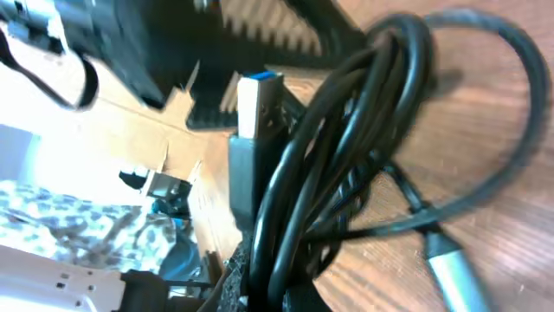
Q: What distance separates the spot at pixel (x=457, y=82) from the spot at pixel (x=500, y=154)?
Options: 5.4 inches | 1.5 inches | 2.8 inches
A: 2.8 inches
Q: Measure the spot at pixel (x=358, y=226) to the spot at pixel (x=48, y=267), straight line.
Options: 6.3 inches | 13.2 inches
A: 13.2 inches
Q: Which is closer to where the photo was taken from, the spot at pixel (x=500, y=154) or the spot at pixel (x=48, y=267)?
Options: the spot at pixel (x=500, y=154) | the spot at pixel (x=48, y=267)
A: the spot at pixel (x=500, y=154)
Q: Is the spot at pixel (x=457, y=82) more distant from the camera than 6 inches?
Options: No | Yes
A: Yes
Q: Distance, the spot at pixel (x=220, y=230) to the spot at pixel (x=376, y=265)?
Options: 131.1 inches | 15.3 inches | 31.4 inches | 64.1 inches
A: 15.3 inches
